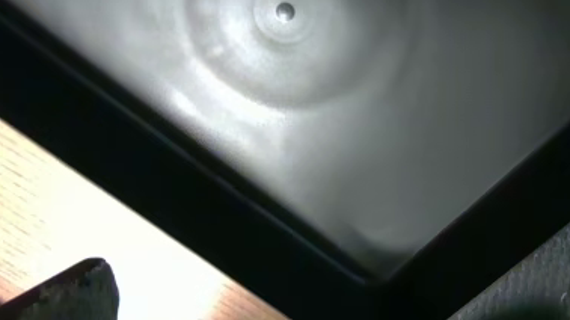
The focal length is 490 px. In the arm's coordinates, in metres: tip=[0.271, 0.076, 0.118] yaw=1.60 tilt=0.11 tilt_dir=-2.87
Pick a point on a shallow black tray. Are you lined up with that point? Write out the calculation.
Shallow black tray: at (365, 313)
Where the gripper would land: (351, 87)
Error right in the picture ≈ 0.009 m
Error up in the picture ≈ -0.110 m
Picture right, in the arm's axes = (cos(yaw), sin(yaw)) = (cos(1.60), sin(1.60)) = (-0.029, 1.000)
Picture up, in the arm's axes = (-sin(yaw), cos(yaw)) = (-1.000, -0.029)
Move = error right × picture right + error up × picture up = 0.009 × (-0.029, 1.000) + (-0.110) × (-1.000, -0.029) = (0.110, 0.012) m
Goal = tip + move = (0.271, 0.076) + (0.110, 0.012) = (0.381, 0.088) m
Distance to move = √(0.110² + 0.012²) = 0.111 m
Lined up (within 0.02 m)? 0.111 ≥ 0.02, so no
